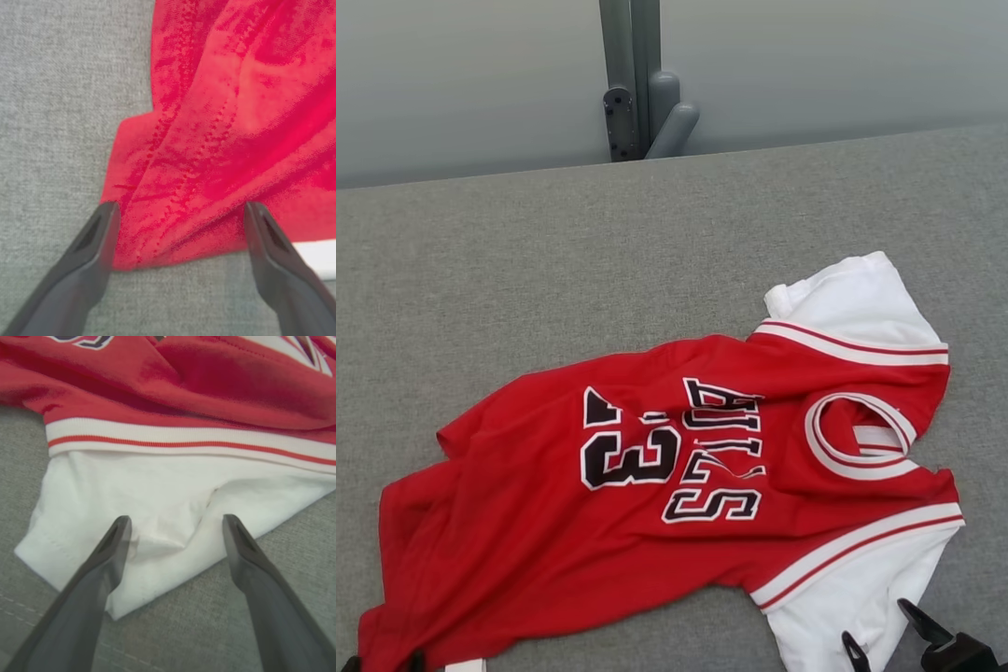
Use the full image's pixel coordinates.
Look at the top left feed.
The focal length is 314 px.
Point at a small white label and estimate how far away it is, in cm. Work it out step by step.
Location: (329, 259)
Opposite edges: (325, 240), (328, 280)
Span in the image = sqrt((328 - 325)^2 + (280 - 240)^2) = 40 px
Actual span: about 1.4 cm
Distance = focal length * actual span / span in the image = 314 * 1.4 / 40 = 11.0 cm
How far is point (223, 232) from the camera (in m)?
0.105
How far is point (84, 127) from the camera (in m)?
0.109
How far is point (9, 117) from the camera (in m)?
0.105
